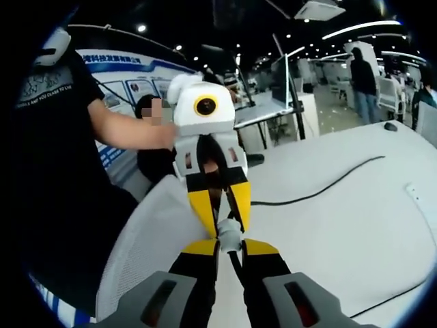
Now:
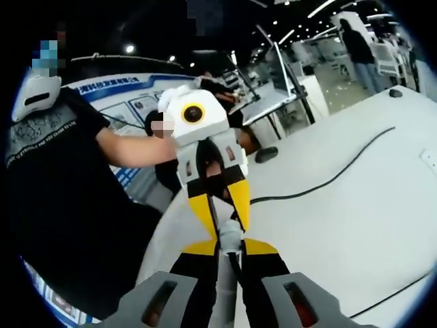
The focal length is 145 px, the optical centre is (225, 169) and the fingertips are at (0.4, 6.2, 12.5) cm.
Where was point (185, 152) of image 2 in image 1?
[184, 144]
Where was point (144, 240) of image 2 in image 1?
[116, 227]
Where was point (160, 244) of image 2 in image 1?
[134, 232]
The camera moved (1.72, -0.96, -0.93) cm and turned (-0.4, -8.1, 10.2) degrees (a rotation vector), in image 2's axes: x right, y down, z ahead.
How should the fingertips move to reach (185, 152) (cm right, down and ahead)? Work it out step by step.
Same point in image 1: (184, 144)
Lens distortion: too large to triangulate
Estimated depth ~ 18.1 cm
Right of the camera = (x - centre x) * depth / focal length = (185 - 225) * 18.1 / 145 = -5.0 cm
Down from the camera = (y - centre y) * depth / focal length = (152 - 169) * 18.1 / 145 = -2.1 cm
Offset = (right, down, depth) - fingertips = (-5.0, -2.1, 18.1) - (0.4, 6.2, 12.5) = (-5.4, -8.3, 5.6) cm
Is that point where the fingertips would close? no
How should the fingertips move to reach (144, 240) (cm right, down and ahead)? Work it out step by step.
Same point in image 1: (116, 227)
Lens distortion: too large to triangulate
Estimated depth ~ 26.5 cm
Right of the camera ~ -18.5 cm
Down from the camera ~ 16.3 cm
Offset = (right, down, depth) - fingertips = (-18.5, 16.3, 26.5) - (0.4, 6.2, 12.5) = (-18.9, 10.1, 14.0) cm
Is that point where the fingertips would close? no
